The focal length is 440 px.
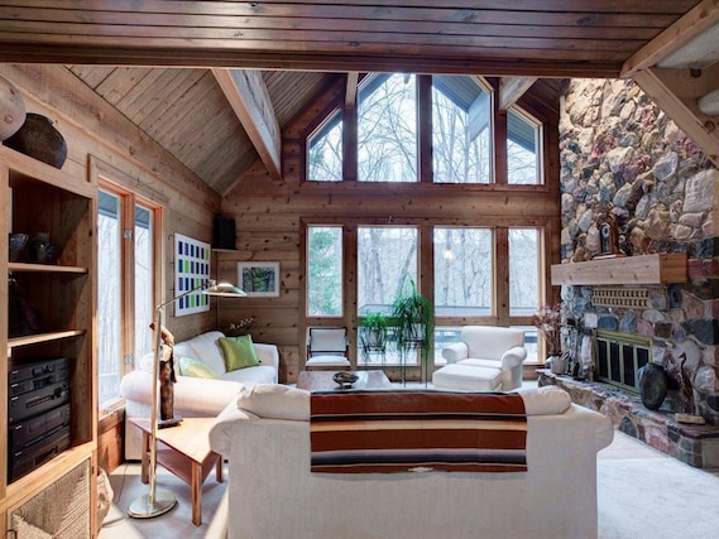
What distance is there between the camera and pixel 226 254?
5.94 m

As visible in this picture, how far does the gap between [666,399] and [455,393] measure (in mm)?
2845

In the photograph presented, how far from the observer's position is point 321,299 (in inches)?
240

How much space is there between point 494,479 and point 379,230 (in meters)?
4.46

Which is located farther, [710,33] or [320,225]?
[320,225]

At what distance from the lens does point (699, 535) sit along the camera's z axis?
7.72 ft

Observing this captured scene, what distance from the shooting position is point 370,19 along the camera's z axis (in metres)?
1.81

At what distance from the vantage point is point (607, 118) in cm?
461

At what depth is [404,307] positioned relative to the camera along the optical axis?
5.79 m

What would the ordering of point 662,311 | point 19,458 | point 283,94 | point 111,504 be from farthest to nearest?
point 283,94
point 662,311
point 111,504
point 19,458

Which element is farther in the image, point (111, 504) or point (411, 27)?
point (111, 504)

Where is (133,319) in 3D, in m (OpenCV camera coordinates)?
(-1.82, 0.41, 3.51)

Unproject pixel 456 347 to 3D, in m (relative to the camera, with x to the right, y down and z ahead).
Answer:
(1.18, 0.95, 5.33)

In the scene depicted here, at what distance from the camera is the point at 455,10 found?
1743 millimetres

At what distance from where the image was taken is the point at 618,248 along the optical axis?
14.4 ft

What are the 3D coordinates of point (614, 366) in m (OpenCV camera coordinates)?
(2.65, 1.01, 4.57)

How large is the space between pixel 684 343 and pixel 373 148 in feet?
14.0

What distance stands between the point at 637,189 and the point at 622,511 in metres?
2.93

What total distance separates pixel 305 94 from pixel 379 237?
214 centimetres

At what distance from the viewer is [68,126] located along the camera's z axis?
2615 millimetres

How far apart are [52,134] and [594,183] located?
495 cm

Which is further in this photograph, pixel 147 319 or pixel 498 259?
pixel 498 259

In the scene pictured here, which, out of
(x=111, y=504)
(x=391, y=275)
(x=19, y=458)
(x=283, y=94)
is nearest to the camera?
(x=19, y=458)
